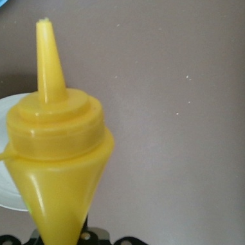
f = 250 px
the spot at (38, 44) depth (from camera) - 26.7 cm
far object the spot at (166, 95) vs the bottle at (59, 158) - the spot at (166, 95)
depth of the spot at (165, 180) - 46.9 cm
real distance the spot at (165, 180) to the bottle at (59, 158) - 36.2 cm
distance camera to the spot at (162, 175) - 46.1 cm
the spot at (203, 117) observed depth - 42.0 cm
